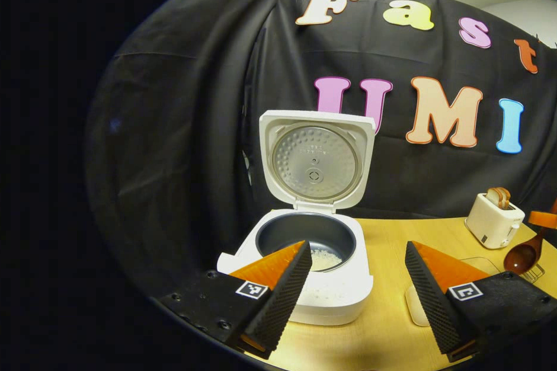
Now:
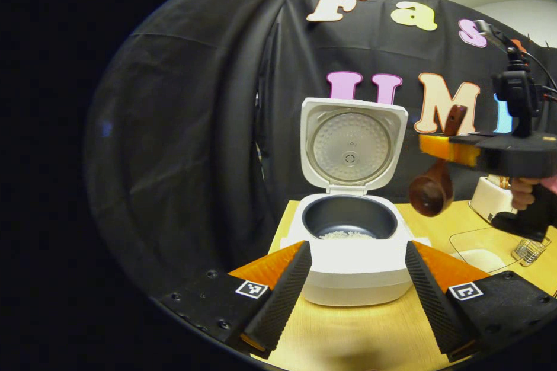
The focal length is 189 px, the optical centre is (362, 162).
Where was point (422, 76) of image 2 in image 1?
[415, 81]
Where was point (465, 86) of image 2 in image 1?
[465, 91]
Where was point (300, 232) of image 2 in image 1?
[252, 251]
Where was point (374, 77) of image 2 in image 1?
[363, 83]
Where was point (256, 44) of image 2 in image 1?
[242, 51]
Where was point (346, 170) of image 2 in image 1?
[312, 187]
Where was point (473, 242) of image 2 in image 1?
hidden
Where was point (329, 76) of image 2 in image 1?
[317, 82]
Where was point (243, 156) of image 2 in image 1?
[227, 164]
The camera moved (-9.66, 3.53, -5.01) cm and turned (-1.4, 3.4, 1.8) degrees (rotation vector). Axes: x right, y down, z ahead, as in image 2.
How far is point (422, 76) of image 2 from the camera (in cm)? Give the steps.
In image 1: (415, 81)
Lens distortion: too large to triangulate
Depth by eye ≈ 68.0 cm
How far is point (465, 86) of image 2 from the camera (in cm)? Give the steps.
In image 1: (465, 91)
Lens distortion: too large to triangulate
Depth by eye ≈ 69.9 cm
